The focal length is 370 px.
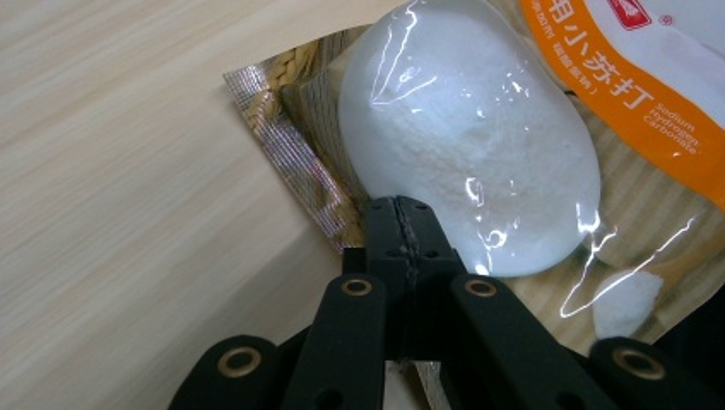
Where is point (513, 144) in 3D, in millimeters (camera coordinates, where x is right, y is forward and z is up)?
(52, 128, 21)

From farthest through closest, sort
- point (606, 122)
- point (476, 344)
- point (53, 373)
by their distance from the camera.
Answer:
point (606, 122), point (53, 373), point (476, 344)

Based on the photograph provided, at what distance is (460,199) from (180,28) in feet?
0.388

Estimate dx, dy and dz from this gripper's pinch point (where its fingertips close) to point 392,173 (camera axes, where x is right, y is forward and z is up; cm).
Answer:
(-0.1, -0.6, 1.7)

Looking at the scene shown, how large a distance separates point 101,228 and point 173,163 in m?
0.028

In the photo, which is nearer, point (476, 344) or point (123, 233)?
point (476, 344)

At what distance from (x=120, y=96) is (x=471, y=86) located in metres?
0.120

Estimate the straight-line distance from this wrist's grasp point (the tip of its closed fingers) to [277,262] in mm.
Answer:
38

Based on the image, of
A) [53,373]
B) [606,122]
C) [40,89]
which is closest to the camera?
[53,373]

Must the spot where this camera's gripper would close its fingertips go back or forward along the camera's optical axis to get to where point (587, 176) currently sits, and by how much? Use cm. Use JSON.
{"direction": "forward", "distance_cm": 2.0}

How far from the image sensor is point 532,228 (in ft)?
0.365

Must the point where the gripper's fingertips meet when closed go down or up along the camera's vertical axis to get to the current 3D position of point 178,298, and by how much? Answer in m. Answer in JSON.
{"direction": "down", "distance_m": 0.019}

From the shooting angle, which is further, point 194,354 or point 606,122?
point 606,122

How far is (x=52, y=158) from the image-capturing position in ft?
0.362

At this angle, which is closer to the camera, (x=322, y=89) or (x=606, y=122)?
(x=322, y=89)

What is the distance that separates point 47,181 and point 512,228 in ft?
0.451

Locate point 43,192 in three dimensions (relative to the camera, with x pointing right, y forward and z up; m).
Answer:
(-0.093, 0.107, 0.004)

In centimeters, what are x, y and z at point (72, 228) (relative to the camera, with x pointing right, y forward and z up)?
(-8.3, 10.6, -0.6)

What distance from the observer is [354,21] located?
157mm

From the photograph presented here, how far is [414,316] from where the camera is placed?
0.080 meters

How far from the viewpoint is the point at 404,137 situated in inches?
4.29

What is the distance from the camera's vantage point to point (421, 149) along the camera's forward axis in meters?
0.108

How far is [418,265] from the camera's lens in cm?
7.9

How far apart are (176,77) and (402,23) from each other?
0.080 metres

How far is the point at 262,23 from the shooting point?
146 millimetres

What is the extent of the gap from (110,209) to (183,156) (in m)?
0.026

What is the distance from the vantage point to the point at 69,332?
3.82 inches
